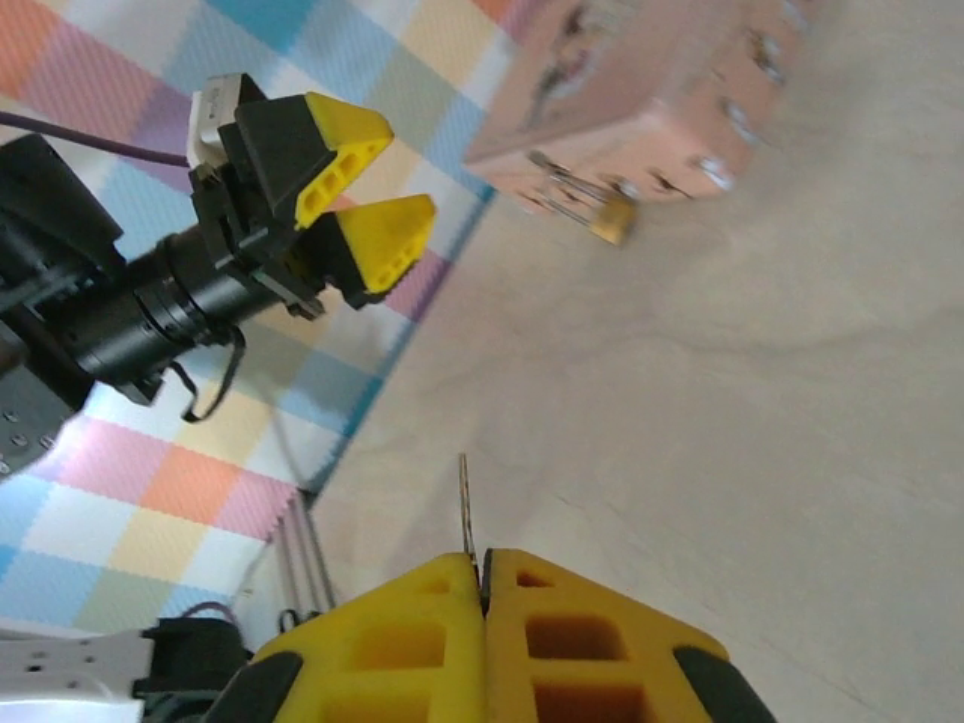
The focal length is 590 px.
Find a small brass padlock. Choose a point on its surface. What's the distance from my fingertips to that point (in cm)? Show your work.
Where the fingertips would meet: pixel (484, 586), depth: about 9.3 cm
Small brass padlock: pixel (613, 214), depth: about 43.8 cm
Forward = object depth - fingertip depth = 43.8 - 9.3 = 34.5 cm
Right of the fingertips: about 10.1 cm
Down from the fingertips: about -14.6 cm
Straight-line distance = sqrt(forward^2 + right^2 + down^2) = sqrt(34.5^2 + 10.1^2 + (-14.6)^2) = 38.8 cm
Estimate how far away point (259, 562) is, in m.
0.750
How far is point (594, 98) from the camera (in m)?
0.393
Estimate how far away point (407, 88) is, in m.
0.667
